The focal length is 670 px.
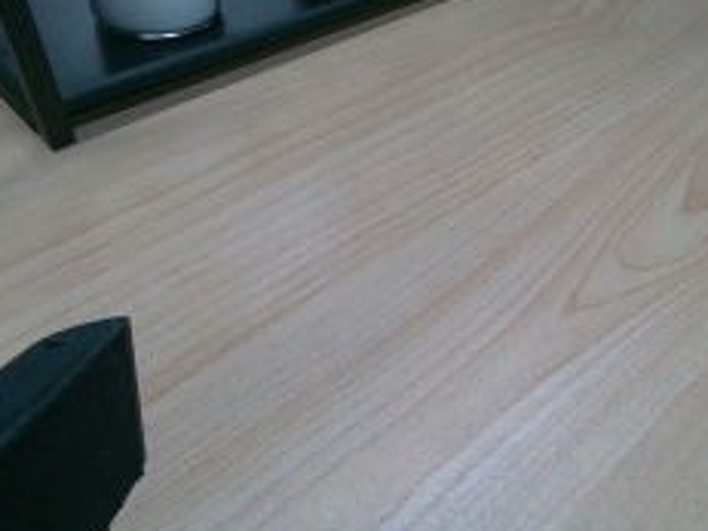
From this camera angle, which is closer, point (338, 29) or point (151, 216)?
point (151, 216)

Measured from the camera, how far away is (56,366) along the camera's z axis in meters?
0.079

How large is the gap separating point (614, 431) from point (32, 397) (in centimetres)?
14.7

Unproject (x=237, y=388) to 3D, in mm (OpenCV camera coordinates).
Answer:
(-32, 34, 180)

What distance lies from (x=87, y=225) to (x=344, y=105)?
11.5cm

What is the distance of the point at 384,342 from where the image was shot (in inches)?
7.58

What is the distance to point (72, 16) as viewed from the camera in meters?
0.312

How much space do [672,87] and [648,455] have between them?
195mm

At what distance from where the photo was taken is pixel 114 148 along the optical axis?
10.13 inches

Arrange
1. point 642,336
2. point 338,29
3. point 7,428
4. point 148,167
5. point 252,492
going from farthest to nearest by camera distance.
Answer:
point 338,29
point 148,167
point 642,336
point 252,492
point 7,428

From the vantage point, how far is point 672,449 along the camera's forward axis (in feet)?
0.551

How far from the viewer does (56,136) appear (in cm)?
25.1

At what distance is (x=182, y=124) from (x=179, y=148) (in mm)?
17

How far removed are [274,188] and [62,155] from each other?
0.270 feet

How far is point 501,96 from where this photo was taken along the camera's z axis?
0.289 meters

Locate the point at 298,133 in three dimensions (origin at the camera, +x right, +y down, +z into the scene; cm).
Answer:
(-2.2, -5.1, 26.6)

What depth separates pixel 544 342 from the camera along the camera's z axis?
19.3 centimetres

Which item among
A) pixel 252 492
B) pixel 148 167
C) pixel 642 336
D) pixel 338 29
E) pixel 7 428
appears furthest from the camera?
pixel 338 29

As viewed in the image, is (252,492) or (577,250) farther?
(577,250)

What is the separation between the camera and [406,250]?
0.220 meters

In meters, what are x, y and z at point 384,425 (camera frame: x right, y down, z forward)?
(0.008, 0.042, 0.172)

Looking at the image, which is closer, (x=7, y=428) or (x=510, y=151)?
(x=7, y=428)
